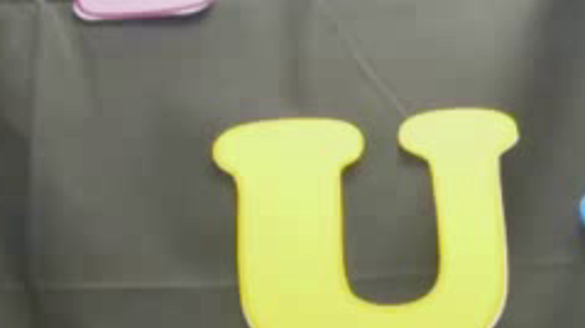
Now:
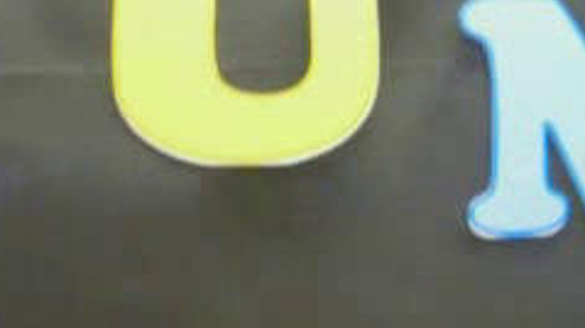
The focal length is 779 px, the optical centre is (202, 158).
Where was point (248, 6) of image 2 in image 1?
[374, 214]
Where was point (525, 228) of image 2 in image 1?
out of view
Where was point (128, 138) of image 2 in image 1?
out of view
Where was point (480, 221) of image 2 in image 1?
out of view
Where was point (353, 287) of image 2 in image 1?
out of view
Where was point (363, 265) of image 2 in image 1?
out of view
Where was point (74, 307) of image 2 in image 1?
out of view
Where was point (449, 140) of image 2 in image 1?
out of view
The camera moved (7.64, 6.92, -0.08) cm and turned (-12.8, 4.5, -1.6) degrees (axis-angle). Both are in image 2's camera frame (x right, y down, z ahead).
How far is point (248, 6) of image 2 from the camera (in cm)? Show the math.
Match in image 1: (374, 214)
Lens distortion: too large to triangulate
Estimated depth: about 86.4 cm
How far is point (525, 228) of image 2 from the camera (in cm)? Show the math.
Match in image 1: out of view, so can't triangulate
Estimated depth: about 79.7 cm
